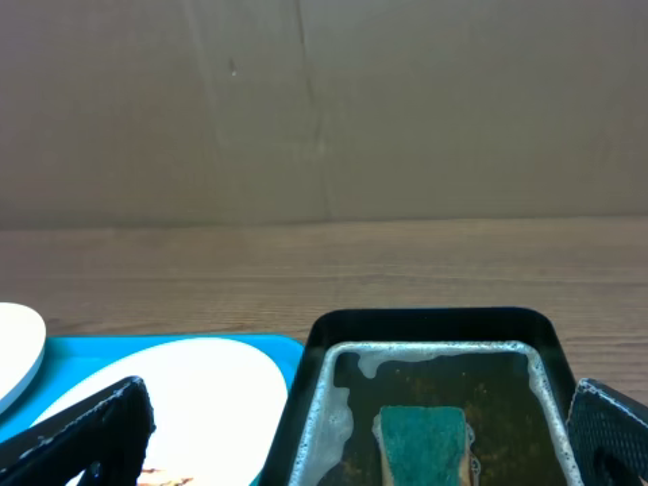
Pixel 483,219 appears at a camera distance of 59.6 centimetres.
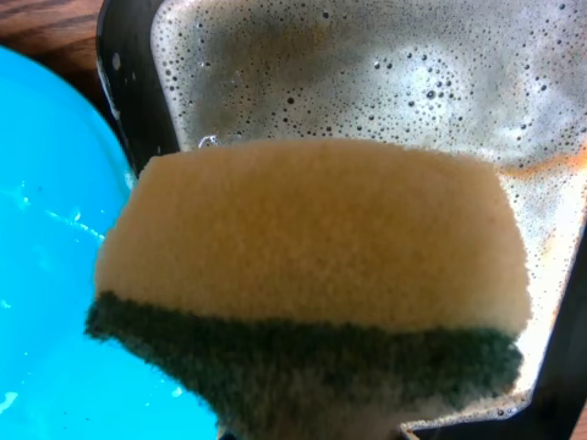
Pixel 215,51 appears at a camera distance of 13.8 centimetres.
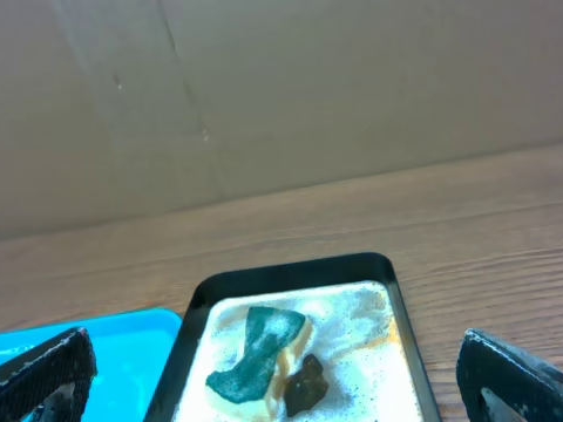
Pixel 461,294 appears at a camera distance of 34.4 centimetres.
